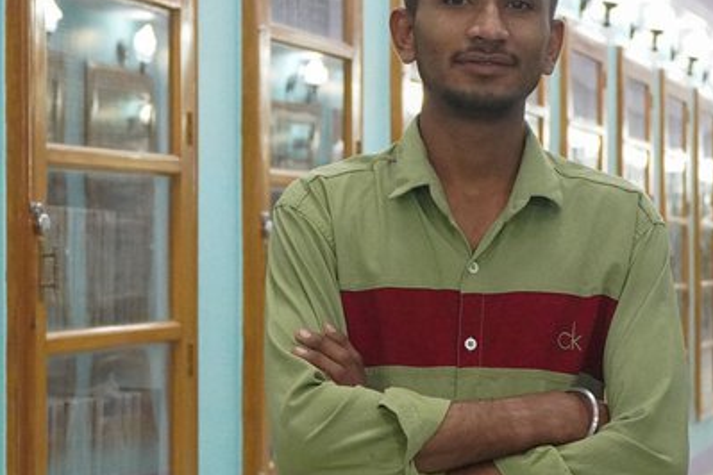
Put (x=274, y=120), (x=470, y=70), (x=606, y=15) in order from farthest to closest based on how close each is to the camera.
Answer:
(x=606, y=15), (x=274, y=120), (x=470, y=70)

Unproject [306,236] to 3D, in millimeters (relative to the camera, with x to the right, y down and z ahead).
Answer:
(-63, -1, 2174)

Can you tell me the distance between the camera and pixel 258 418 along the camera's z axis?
5.76 meters

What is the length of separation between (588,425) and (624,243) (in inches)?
9.1

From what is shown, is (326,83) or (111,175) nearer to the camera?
(111,175)

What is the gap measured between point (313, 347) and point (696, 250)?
1164 centimetres

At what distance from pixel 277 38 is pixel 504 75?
12.6ft

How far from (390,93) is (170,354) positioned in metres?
2.26

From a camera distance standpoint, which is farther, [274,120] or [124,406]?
[274,120]

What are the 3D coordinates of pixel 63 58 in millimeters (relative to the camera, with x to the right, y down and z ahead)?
(-781, -479, 4614)

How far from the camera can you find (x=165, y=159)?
509 cm

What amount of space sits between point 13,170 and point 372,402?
235 centimetres

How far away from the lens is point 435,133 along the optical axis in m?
2.15

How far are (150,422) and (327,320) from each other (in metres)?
3.04

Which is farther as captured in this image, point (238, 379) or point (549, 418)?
point (238, 379)

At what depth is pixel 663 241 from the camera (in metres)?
2.25

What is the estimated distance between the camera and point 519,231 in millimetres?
2123

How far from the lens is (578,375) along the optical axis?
2.18m

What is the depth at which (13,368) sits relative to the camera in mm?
4261

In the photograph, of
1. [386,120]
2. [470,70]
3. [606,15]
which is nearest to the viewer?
[470,70]

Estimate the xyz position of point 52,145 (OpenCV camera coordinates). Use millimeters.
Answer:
(-784, -238, 4470)

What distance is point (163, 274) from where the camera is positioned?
518 centimetres

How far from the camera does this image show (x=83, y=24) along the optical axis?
4.73m
